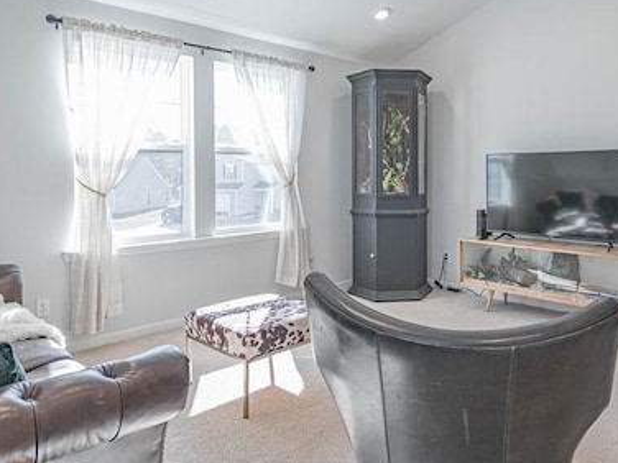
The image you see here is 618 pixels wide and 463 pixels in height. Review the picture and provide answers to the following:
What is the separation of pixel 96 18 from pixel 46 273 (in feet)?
5.62

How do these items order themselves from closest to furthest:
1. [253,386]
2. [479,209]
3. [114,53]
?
[253,386] → [114,53] → [479,209]

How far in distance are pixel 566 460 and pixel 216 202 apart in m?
3.41

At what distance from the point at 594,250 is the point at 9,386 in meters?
3.55

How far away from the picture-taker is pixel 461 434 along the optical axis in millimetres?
1161

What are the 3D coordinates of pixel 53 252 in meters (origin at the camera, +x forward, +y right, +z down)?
(3.46, -1.63, 0.12)

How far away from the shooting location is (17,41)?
317 centimetres

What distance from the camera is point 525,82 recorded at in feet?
13.5

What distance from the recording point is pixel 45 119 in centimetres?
332

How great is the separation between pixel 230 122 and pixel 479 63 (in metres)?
2.35

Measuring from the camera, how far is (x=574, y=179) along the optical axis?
3592mm

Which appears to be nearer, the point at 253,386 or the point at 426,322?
the point at 253,386

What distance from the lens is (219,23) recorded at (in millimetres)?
3939

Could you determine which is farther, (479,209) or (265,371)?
(479,209)

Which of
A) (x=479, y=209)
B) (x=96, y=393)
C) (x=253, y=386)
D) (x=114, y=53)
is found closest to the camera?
(x=96, y=393)

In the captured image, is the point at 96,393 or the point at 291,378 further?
the point at 291,378

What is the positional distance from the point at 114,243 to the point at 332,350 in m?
2.66

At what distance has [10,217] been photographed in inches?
129

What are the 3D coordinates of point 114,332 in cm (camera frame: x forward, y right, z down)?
(371, -133, 69)

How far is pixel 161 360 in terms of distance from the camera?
4.72ft

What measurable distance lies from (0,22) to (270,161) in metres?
2.08

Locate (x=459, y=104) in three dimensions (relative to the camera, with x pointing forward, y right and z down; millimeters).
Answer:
(4635, 1471, -1241)

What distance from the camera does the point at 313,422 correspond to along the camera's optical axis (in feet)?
8.06
